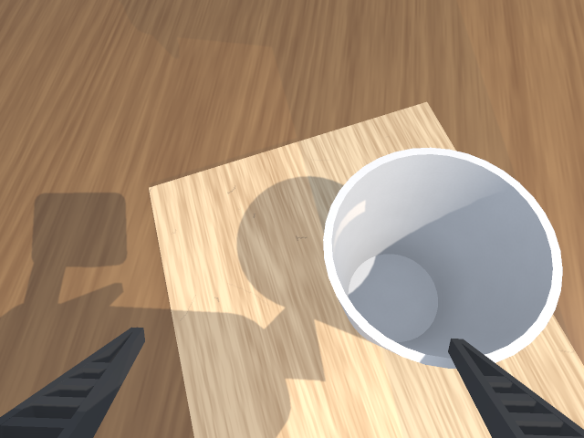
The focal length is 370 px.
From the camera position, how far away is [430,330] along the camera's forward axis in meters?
0.196

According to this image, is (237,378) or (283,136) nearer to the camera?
(237,378)

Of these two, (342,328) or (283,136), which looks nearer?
(342,328)

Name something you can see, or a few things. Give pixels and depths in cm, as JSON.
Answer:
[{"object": "cup", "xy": [442, 256], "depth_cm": 19.4}]

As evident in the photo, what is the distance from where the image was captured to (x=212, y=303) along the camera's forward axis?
0.721ft

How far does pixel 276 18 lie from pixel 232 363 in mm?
268

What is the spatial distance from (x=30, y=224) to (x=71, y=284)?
5.7 centimetres

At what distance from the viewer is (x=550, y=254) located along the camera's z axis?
0.125 metres

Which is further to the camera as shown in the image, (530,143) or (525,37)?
(525,37)

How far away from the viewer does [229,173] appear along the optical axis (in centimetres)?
25.3

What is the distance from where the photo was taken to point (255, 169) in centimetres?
25.3

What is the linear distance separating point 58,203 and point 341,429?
0.751 ft

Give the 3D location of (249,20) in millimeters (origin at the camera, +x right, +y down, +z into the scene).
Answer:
(-35, -165, 312)

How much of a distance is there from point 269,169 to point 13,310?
0.593 feet

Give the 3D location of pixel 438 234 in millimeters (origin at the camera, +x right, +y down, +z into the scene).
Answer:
(72, 8, 185)

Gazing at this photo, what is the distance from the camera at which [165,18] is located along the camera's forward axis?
0.320 meters

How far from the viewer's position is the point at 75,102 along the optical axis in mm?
290

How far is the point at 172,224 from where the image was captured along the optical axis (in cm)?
24.1
